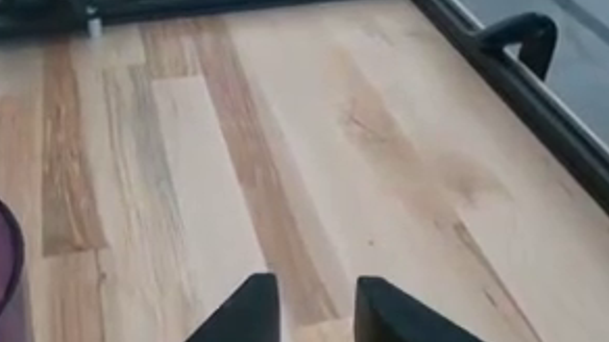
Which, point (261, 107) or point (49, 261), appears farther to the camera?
point (261, 107)

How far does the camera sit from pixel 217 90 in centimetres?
54.6

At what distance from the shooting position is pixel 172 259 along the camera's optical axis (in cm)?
40.1

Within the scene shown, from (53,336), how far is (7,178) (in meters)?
0.147

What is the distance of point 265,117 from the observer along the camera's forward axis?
520mm

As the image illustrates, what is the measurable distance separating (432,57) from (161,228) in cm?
30.0

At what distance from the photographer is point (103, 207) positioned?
434 mm

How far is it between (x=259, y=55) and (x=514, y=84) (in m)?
0.211

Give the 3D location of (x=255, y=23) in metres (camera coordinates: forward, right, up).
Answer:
(0.636, -0.047, 0.138)

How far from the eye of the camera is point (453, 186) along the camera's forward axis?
1.528 ft

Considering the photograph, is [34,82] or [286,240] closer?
[286,240]

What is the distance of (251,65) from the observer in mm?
579

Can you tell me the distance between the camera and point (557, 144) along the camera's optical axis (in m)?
0.495

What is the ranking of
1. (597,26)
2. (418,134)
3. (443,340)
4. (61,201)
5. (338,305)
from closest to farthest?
1. (443,340)
2. (338,305)
3. (61,201)
4. (418,134)
5. (597,26)

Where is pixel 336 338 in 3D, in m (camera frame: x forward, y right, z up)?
(0.364, 0.017, -0.090)

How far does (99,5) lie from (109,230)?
275mm

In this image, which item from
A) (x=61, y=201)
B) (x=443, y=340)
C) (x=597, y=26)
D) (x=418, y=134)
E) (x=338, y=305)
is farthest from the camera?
(x=597, y=26)

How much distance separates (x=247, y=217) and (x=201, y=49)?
0.727ft

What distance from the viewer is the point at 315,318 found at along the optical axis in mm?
374

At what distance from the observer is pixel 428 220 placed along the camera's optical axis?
1.446 feet

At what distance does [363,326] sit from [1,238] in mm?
146

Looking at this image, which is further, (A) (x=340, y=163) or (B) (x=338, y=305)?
(A) (x=340, y=163)

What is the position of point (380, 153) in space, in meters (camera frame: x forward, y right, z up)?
(0.491, 0.053, 0.012)
